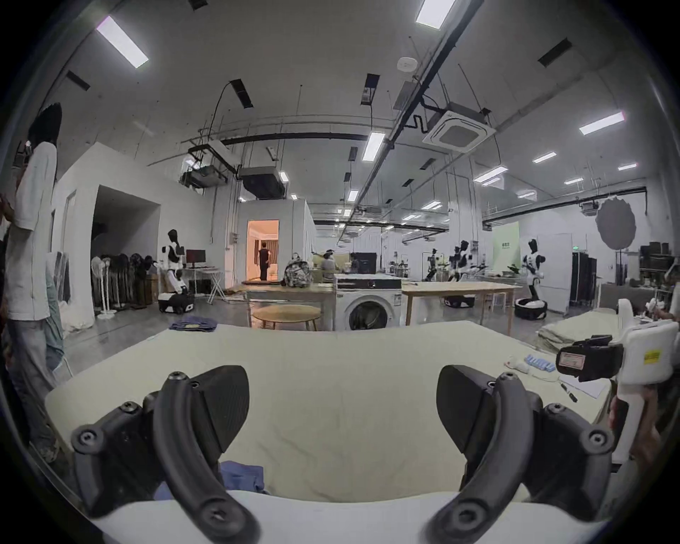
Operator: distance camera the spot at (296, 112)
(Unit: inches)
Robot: 179.1 in
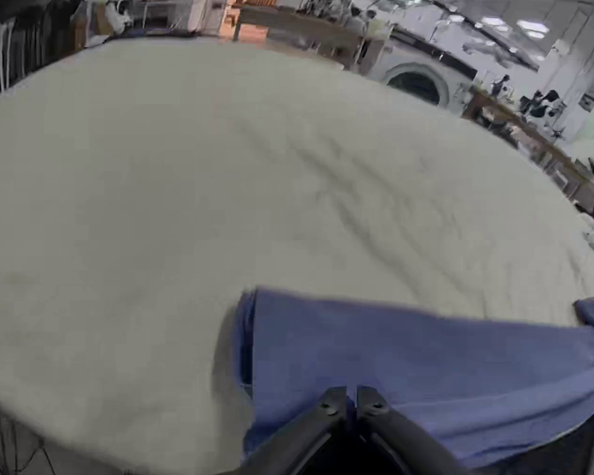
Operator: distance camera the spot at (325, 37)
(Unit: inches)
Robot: 52.8 in
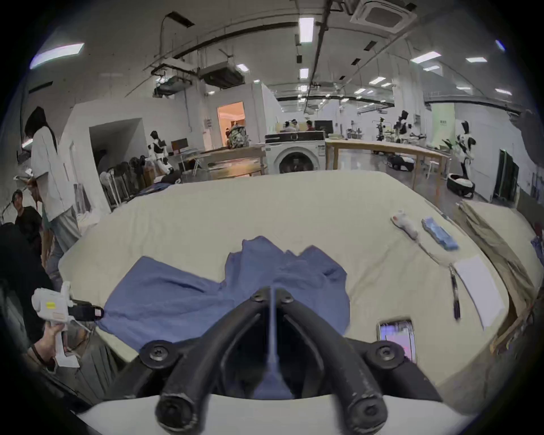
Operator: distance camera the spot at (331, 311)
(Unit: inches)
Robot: 9.8 in
